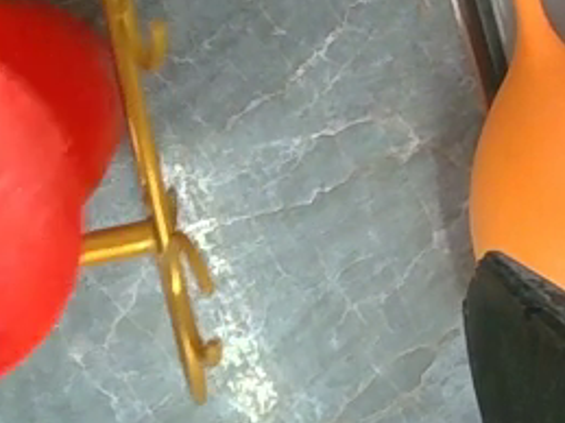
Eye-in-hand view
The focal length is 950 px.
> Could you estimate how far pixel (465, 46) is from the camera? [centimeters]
Roughly 36.4 centimeters
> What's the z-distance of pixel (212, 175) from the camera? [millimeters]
Roughly 358 millimeters
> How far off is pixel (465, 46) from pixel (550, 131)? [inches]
Roughly 2.4 inches
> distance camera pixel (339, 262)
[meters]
Roughly 0.375 meters
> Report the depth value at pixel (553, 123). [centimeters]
Roughly 32.1 centimeters
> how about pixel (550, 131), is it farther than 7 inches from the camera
Yes
